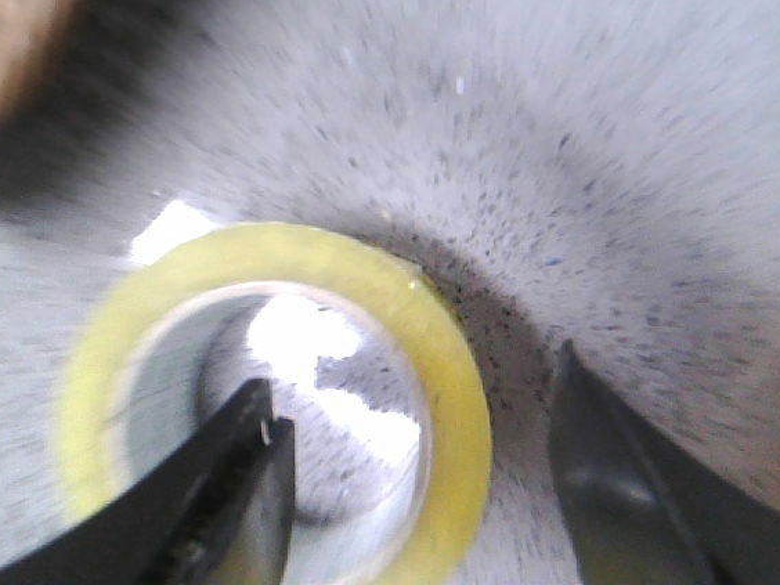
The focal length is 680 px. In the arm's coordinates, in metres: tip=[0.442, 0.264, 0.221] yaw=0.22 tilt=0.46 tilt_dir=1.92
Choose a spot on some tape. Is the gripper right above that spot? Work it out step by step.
Tape: pixel (450, 379)
Spot straight below the gripper: (433, 387)
Gap right in the picture: about 0.004 m
Gap up in the picture: about 0.002 m
Picture right, in the arm's axes = (cos(yaw), sin(yaw)) = (cos(0.22), sin(0.22)) = (0.976, 0.218)
Picture up, in the arm's axes = (-sin(yaw), cos(yaw)) = (-0.218, 0.976)
Move = gap right * picture right + gap up * picture up = 0.004 * (0.976, 0.218) + 0.002 * (-0.218, 0.976) = (0.003, 0.003) m
Goal = tip + move = (0.442, 0.264) + (0.003, 0.003) = (0.445, 0.267) m
Distance to move = sqrt(0.003^2 + 0.003^2) = 0.004 m
Lined up (within 0.02 m)? 0.004 < 0.02, so yes
